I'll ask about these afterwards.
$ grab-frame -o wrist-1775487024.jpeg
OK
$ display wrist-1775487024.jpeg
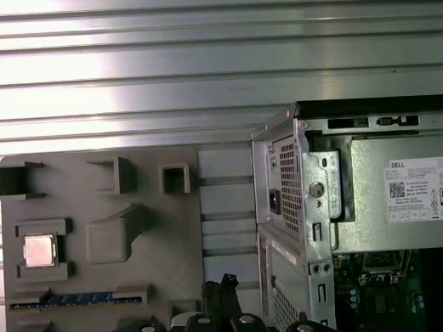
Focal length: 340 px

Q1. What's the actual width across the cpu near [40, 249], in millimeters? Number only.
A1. 35

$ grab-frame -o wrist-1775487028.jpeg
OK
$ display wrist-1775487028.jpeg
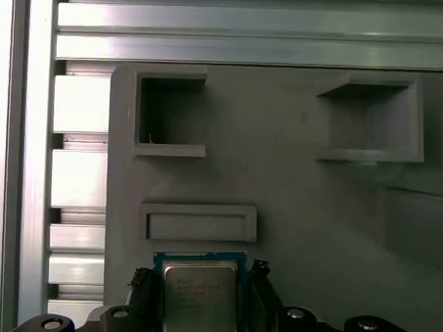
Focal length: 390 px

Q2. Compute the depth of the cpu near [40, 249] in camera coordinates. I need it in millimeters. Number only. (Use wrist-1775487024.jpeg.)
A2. 358

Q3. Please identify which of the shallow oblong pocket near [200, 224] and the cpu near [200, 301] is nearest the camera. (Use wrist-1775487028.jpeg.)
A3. cpu

